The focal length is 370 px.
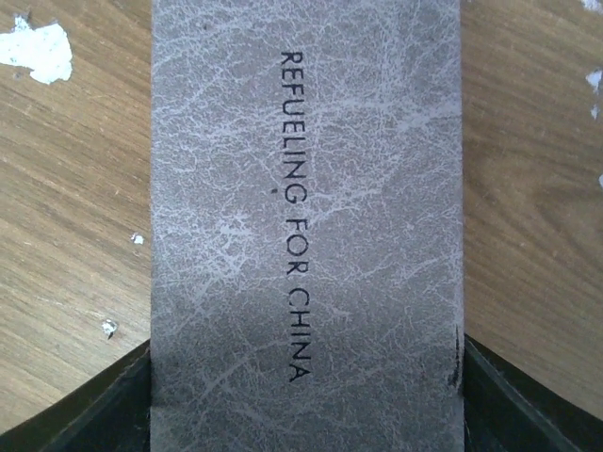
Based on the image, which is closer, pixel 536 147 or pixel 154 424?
pixel 154 424

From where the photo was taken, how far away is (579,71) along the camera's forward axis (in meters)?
0.108

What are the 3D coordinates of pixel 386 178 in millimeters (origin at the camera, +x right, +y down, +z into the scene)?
(17, -10, 73)

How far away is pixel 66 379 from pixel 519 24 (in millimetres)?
173

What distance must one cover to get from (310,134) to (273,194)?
0.046 ft

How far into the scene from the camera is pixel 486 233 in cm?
10.8

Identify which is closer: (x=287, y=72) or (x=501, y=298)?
(x=287, y=72)

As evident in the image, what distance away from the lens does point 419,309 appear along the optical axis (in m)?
0.072

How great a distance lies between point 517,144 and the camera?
0.355 feet

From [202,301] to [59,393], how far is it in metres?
0.074

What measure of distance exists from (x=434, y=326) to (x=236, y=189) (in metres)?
0.048

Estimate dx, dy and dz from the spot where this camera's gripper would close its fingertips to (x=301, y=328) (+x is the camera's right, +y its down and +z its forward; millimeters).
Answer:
(-1, -13, -23)

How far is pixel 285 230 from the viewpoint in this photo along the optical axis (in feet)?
0.241

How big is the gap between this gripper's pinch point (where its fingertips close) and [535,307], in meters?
0.069

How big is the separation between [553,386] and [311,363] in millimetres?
82

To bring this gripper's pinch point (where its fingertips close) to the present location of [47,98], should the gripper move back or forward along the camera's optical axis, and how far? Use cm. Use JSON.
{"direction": "forward", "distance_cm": 1.7}

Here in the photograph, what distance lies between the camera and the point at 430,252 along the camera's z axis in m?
0.073

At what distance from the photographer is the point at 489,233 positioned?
0.354 ft

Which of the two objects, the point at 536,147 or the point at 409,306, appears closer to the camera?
the point at 409,306

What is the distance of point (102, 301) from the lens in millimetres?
111

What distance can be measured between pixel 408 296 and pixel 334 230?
2.0cm

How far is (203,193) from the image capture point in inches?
2.92

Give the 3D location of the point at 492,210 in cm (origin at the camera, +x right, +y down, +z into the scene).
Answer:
(5.6, -0.5, 10.8)

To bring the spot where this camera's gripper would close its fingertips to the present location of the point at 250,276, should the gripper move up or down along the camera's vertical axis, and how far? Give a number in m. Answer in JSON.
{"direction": "up", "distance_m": 0.023}

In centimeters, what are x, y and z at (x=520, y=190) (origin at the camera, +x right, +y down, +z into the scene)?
(6.4, -1.1, 10.8)
